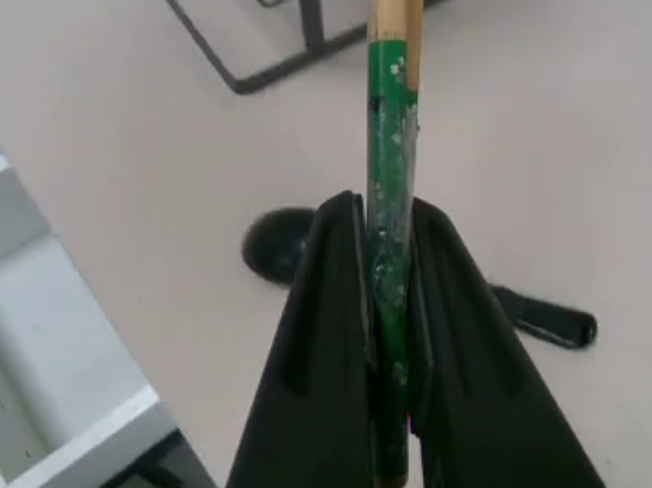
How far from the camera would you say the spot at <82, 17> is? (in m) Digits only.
0.375
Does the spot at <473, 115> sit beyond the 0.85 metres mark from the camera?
no
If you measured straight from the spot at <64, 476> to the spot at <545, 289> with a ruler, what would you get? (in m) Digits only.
0.466
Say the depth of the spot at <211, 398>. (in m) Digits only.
0.282
